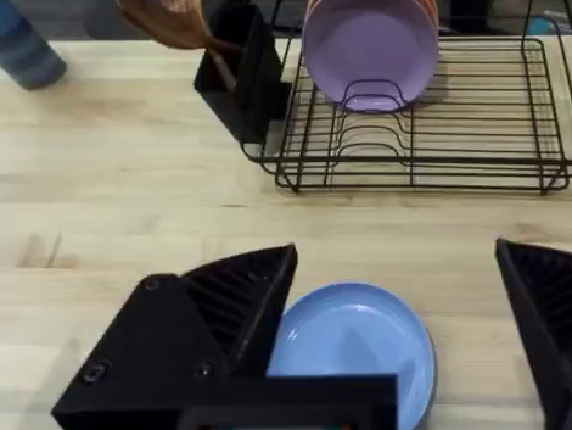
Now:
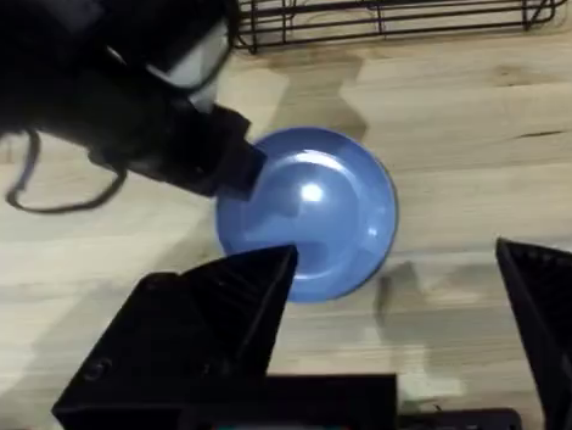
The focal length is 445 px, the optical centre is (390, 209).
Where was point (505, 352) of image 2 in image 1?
out of view
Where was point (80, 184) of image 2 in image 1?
[107, 294]
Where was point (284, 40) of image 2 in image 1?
[324, 184]
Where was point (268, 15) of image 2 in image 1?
[314, 161]
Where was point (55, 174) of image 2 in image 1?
[88, 281]
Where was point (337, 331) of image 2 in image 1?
out of view
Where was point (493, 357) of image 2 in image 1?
out of view
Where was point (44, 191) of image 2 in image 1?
[73, 296]
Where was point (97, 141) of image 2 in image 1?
moved
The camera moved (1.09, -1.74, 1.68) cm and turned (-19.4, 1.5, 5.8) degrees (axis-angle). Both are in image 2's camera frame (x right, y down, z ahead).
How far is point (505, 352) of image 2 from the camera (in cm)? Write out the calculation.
Same point in image 1: out of view, so can't triangulate
Estimated depth ≈ 46.0 cm
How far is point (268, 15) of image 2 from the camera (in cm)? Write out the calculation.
Same point in image 1: (314, 161)
Lens distortion: small
With the camera's turn undone = (314, 161) rotated by (19.4, -1.5, -5.8) degrees = (281, 6)
Shift in x = 281 - 268 = 13 px
Pixels from centre = 281 - 390 = -109 px
Depth = (focal length × move right - pixels from centre × move ahead) / shift = (445 × 1.09 - (-109) × 1.68) / 13 = (485.05 - (-183.12)) / 13 = 668.17 / 13 = 51.4 cm
